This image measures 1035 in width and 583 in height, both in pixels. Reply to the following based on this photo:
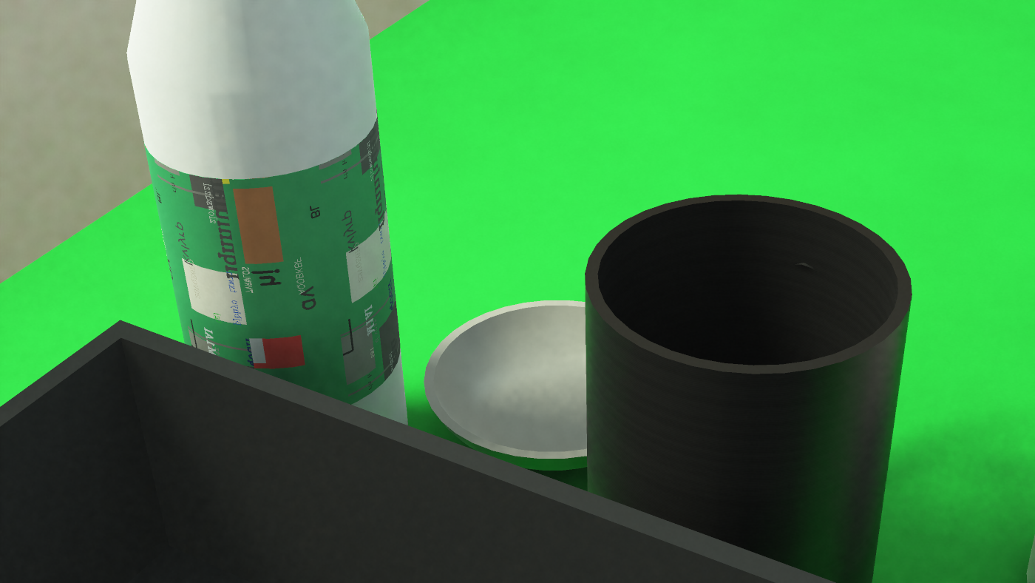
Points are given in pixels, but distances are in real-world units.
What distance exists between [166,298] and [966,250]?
287 millimetres

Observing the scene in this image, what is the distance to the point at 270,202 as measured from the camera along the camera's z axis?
35.7 centimetres

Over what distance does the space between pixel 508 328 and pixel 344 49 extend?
143mm

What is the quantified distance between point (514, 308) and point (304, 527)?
12.7 centimetres

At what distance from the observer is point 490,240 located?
54.3cm

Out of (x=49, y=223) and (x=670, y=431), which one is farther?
(x=49, y=223)

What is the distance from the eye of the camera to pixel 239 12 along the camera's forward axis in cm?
33.6

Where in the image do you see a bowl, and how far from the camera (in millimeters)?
(516, 384), 463 millimeters

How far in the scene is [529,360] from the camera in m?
0.47

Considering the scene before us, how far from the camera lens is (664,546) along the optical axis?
0.30 meters

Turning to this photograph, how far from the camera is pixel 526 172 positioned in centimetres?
58.4

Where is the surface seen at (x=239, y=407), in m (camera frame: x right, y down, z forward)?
(-0.068, 0.028, 0.357)

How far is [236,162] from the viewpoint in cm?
35.0

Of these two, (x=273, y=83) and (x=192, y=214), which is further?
(x=192, y=214)

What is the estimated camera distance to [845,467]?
326mm

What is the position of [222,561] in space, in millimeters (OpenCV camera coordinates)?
(-81, 74, 399)

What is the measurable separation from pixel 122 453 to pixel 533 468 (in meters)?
0.12

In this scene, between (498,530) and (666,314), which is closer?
(498,530)
